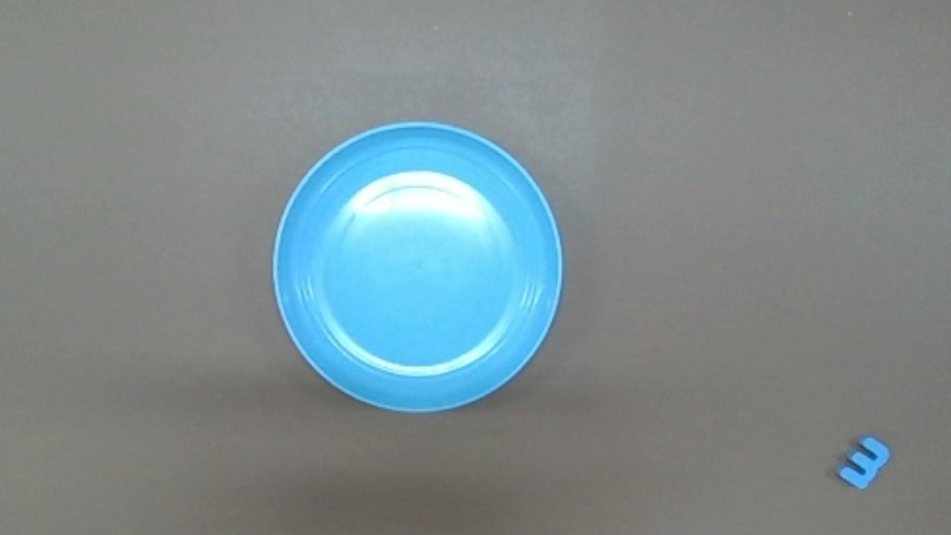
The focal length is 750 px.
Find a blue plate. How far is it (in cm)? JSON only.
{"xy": [419, 256], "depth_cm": 52.9}
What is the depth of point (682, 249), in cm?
53.4
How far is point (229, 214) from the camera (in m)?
0.530
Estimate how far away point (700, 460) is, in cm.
56.3
